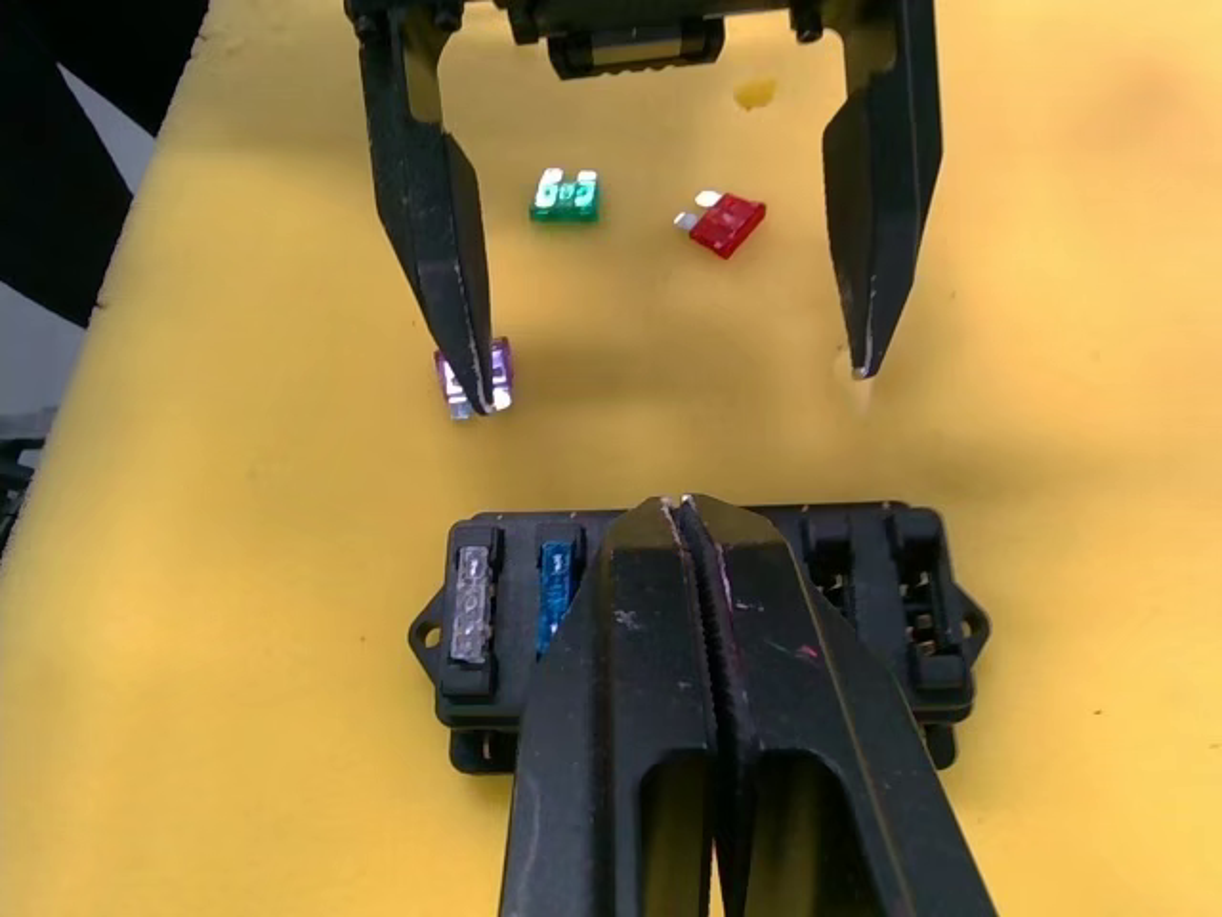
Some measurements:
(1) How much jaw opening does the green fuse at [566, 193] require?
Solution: 1.8 centimeters
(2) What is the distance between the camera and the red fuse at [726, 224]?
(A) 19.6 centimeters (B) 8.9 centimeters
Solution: (A)
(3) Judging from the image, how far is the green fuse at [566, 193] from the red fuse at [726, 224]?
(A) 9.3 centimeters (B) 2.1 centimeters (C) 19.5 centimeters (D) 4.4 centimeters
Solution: (D)
